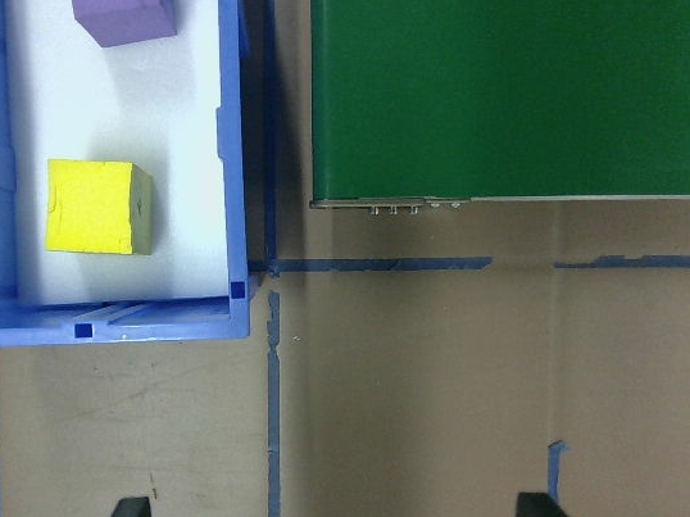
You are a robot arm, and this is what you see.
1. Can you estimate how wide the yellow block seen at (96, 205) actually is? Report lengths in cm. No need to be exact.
7 centimeters
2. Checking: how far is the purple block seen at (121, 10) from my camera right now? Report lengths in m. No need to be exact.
0.41 meters
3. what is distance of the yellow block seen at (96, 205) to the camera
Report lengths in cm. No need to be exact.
40 centimeters
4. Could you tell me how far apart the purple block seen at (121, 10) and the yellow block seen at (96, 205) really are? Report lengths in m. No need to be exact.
0.13 meters
